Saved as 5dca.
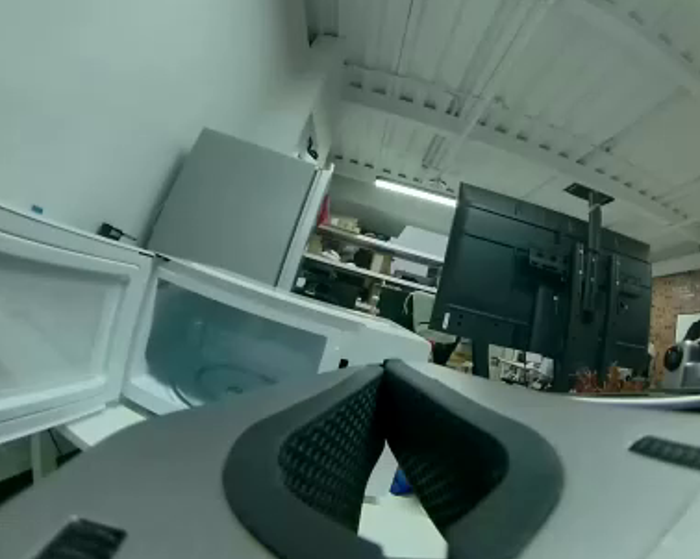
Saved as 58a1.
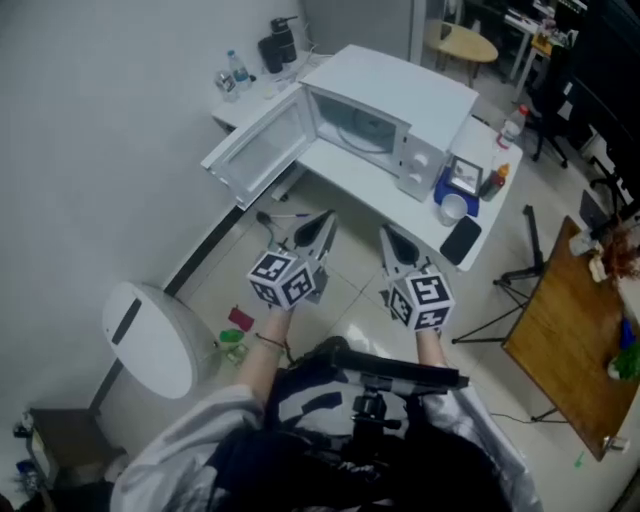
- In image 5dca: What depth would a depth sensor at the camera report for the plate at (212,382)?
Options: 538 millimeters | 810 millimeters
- 538 millimeters
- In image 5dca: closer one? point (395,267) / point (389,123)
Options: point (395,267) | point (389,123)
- point (389,123)
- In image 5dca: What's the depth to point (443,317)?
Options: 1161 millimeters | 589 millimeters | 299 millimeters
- 1161 millimeters
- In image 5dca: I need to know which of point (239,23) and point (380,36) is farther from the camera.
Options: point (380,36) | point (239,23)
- point (380,36)
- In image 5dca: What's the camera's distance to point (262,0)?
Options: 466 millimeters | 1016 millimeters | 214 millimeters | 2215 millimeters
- 1016 millimeters
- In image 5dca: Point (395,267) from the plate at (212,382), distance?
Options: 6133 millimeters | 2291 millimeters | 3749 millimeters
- 3749 millimeters
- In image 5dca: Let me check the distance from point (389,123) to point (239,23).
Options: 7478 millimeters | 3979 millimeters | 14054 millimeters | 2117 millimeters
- 2117 millimeters
